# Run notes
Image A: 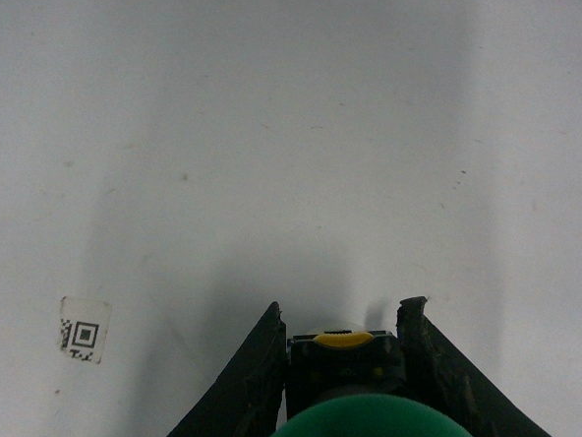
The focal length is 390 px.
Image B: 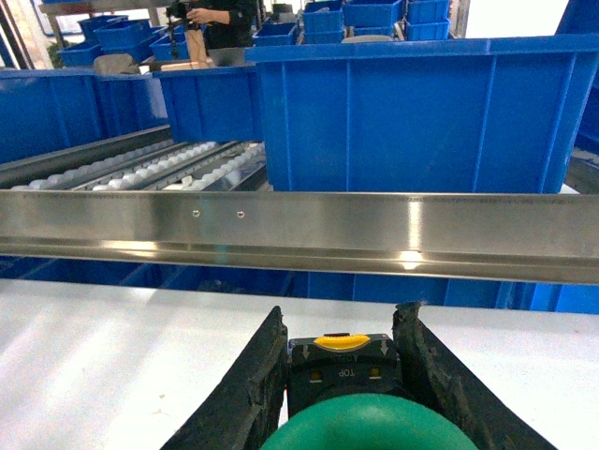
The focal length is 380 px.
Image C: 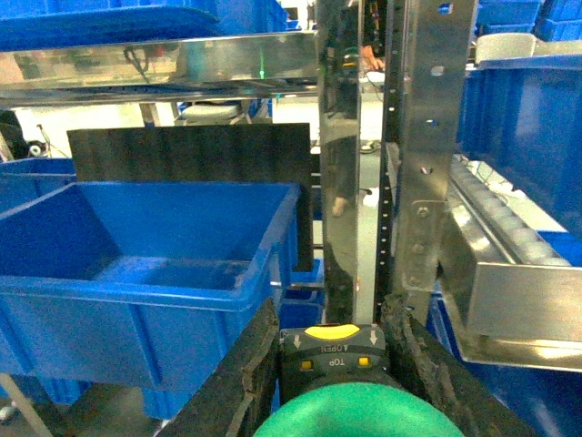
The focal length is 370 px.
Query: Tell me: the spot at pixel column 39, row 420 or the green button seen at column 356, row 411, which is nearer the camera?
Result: green button seen at column 356, row 411
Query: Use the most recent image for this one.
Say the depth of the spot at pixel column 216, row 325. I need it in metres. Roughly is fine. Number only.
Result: 0.38
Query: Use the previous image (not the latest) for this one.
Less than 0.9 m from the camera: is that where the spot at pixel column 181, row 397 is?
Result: Yes.
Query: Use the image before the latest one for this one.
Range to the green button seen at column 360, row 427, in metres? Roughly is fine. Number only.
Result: 0.06
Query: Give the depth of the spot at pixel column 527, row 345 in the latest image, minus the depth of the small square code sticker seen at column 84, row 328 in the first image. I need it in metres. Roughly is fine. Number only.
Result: 0.21
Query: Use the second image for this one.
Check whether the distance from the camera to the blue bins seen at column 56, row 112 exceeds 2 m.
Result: No.
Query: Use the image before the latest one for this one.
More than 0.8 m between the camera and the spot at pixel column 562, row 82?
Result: No.
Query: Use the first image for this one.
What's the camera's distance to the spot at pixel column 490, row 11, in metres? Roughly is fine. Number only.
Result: 0.14
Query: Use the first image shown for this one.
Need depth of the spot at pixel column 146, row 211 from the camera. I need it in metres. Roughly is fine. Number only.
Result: 0.13
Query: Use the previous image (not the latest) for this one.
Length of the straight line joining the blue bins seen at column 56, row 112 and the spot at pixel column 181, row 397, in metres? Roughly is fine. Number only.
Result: 0.70
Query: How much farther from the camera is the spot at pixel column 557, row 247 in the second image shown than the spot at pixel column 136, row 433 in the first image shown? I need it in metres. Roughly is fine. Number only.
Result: 0.27
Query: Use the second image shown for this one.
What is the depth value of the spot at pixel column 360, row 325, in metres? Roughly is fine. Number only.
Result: 0.47
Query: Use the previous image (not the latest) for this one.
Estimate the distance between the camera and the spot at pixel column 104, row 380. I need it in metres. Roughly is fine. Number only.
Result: 0.43
